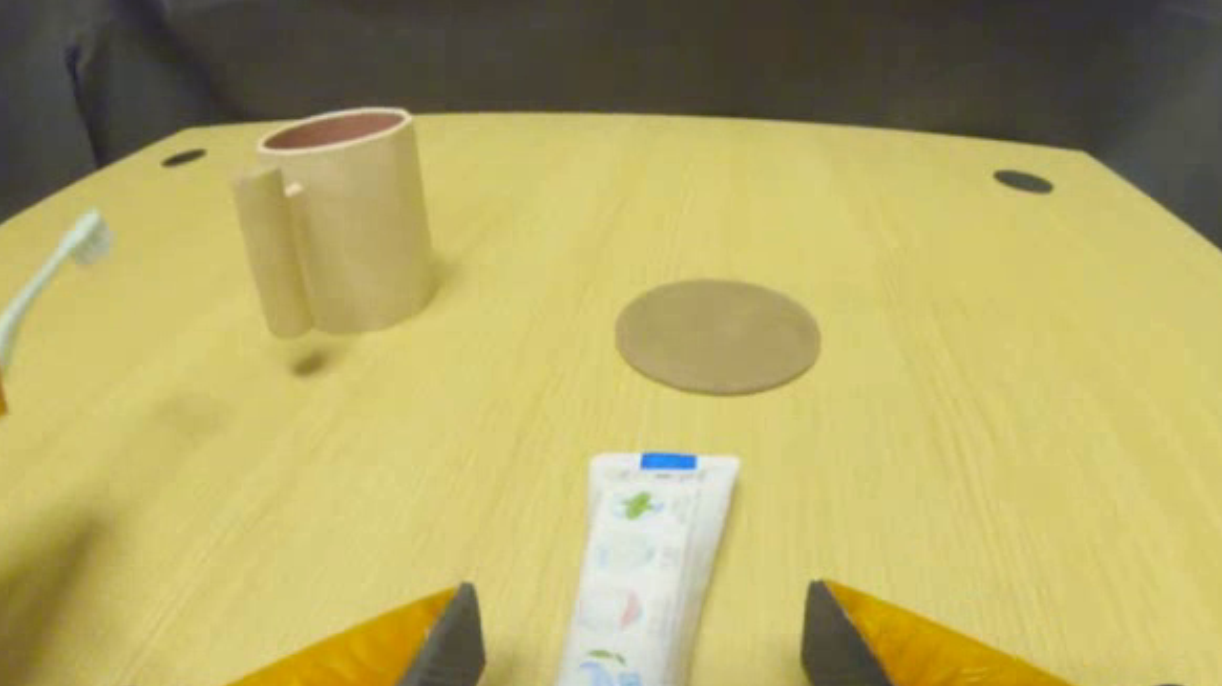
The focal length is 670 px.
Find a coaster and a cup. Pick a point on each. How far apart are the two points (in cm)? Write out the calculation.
Coaster: pixel (717, 336), depth ≈ 28.9 cm
Cup: pixel (334, 225), depth ≈ 26.5 cm
Difference in the image plane ≈ 17.2 cm
Depth difference = 28.9 - 26.5 = 2.4 cm
Straight-line distance = sqrt(difference in the image plane^2 + depth difference^2) = sqrt(17.2^2 + 2.4^2) = 17.4 cm
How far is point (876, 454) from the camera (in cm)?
22.2
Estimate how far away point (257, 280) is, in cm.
23.9
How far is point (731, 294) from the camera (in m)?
0.323
